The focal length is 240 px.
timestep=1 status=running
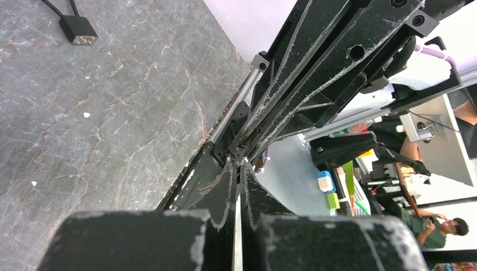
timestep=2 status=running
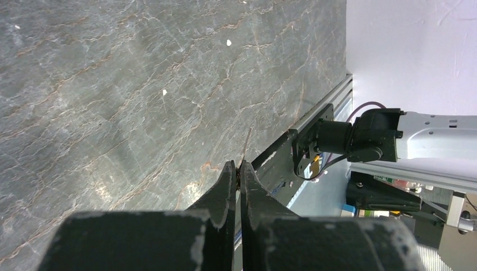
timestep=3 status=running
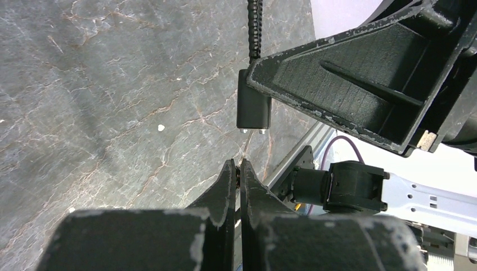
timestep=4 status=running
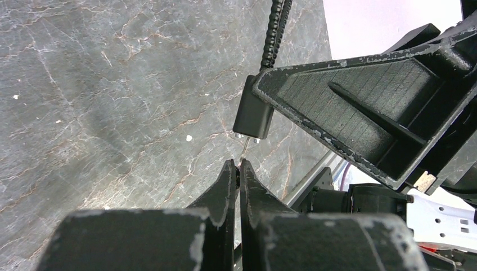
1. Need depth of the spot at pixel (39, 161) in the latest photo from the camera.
6.3 inches.
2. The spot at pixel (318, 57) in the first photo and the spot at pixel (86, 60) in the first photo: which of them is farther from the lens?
The spot at pixel (86, 60) in the first photo.
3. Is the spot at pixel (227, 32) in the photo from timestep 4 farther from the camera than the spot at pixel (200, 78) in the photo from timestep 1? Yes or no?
No.
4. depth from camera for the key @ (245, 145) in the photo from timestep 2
11.9 inches.
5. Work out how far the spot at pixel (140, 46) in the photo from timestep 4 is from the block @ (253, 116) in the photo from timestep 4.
5.8 inches.
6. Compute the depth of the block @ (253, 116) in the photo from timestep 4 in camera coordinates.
5.1 inches.
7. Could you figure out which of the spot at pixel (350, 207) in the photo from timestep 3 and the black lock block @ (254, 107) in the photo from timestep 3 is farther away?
The spot at pixel (350, 207) in the photo from timestep 3.
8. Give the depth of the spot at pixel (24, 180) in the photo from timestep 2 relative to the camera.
5.3 inches.
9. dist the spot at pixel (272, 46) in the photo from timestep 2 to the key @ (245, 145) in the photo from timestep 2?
5.6 inches.
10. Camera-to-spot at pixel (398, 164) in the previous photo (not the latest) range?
25.1 inches.
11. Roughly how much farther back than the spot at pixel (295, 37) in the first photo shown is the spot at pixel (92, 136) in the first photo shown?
6.7 inches.
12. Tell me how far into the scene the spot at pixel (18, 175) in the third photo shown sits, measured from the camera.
6.1 inches.
